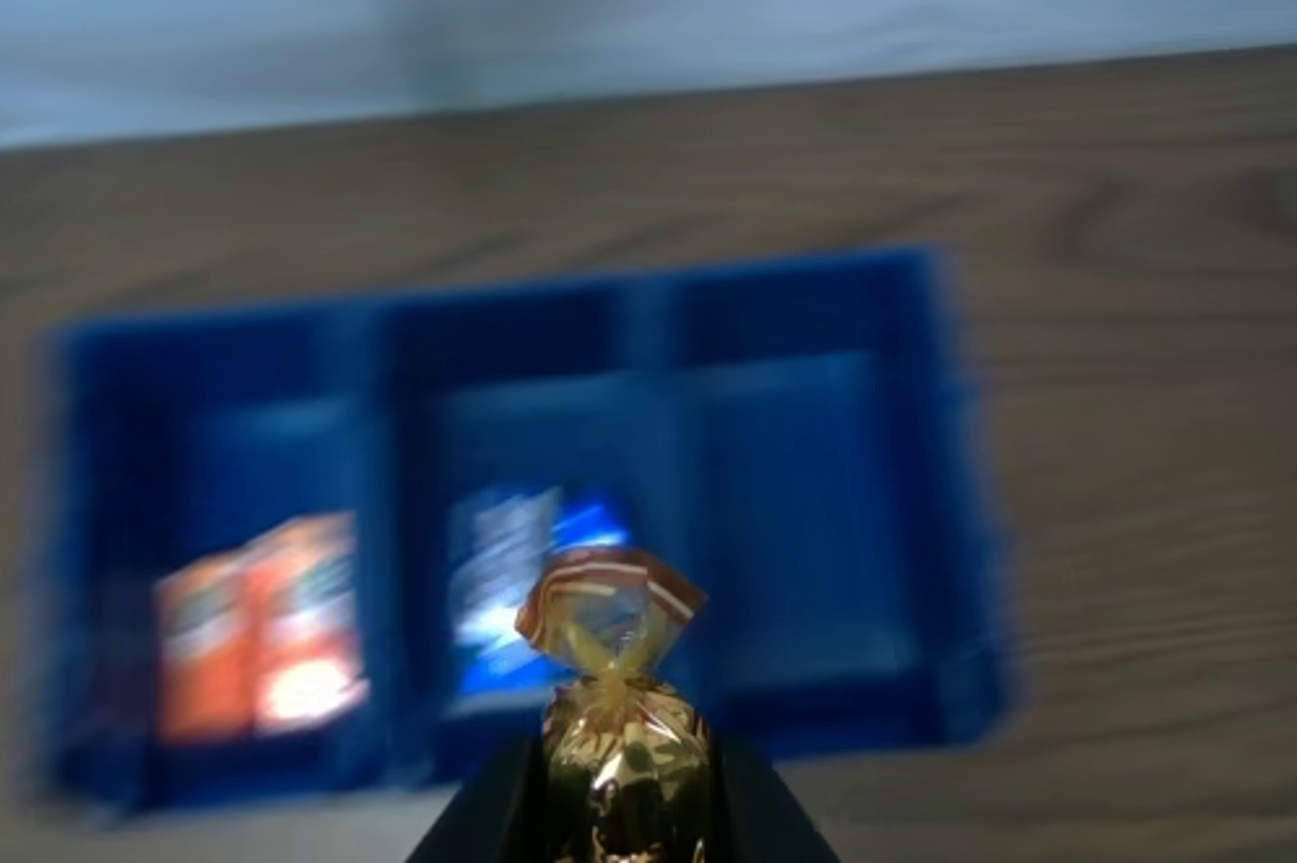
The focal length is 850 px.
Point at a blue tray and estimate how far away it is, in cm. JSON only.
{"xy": [957, 495], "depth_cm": 27.9}
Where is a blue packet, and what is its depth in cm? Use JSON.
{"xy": [497, 562], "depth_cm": 33.9}
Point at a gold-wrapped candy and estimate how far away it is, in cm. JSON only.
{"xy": [606, 648], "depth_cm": 8.8}
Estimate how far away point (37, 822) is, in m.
0.322
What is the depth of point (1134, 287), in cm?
37.9
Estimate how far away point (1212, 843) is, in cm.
32.3
